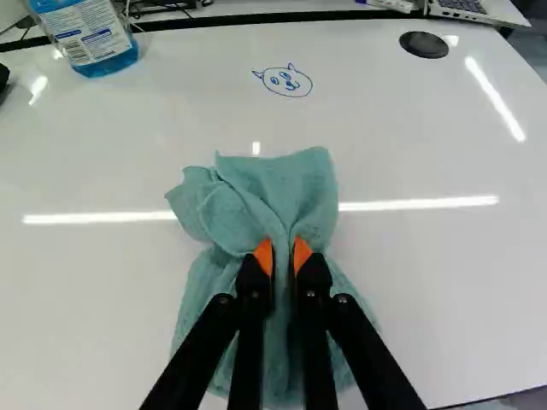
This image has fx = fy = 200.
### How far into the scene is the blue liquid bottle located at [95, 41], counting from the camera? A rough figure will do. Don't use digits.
thirty centimetres

